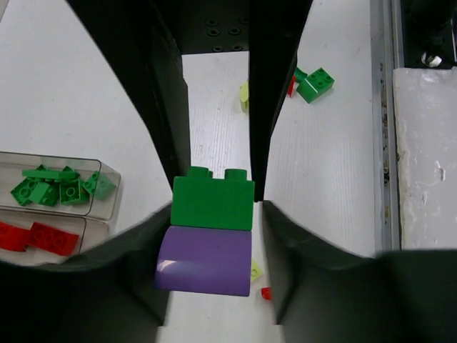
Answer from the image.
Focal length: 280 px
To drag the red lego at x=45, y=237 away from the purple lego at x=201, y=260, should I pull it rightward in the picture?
no
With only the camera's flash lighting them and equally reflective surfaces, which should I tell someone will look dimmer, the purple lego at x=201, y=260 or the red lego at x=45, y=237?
the red lego
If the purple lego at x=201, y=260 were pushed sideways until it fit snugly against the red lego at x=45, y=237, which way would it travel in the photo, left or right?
left
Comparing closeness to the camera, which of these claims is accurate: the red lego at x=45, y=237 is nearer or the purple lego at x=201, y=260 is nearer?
the purple lego is nearer
